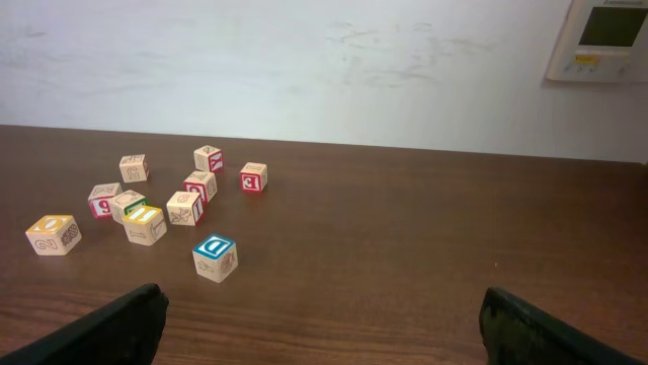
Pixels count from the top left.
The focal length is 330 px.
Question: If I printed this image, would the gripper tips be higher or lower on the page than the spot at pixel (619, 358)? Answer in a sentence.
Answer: The gripper tips are higher in the image.

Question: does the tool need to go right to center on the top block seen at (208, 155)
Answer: No.

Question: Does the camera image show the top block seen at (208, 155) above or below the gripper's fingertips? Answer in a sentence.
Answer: In the camera image, the top block seen at (208, 155) is above the gripper's fingertips.

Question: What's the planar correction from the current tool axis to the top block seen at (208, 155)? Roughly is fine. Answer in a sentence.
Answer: Shift 17 centimeters left and 10 centimeters down.

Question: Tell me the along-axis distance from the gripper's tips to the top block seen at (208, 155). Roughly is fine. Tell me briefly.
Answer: Around 39 centimeters to go.

